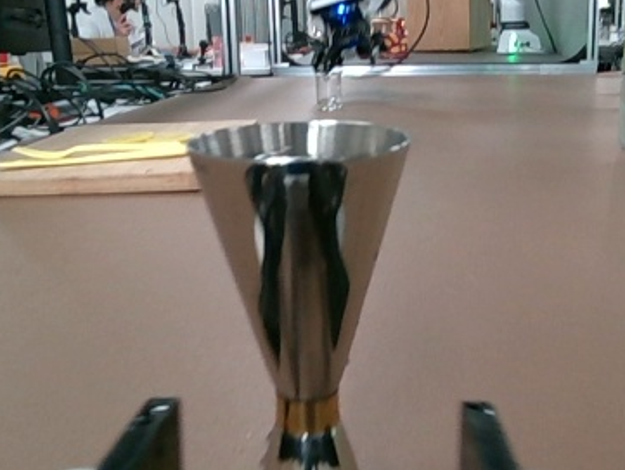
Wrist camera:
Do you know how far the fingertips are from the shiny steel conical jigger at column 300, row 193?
The gap is 3 inches.
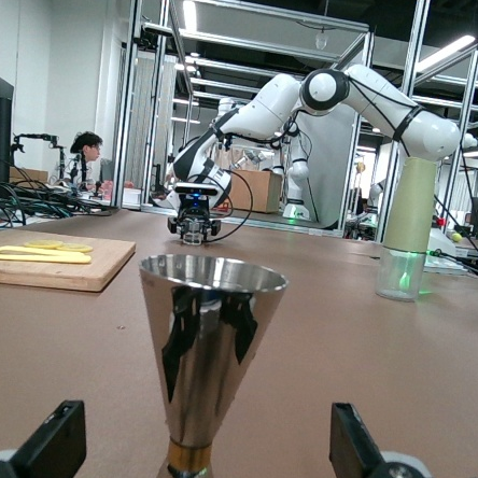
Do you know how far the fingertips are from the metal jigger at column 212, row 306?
The gap is 3 inches.
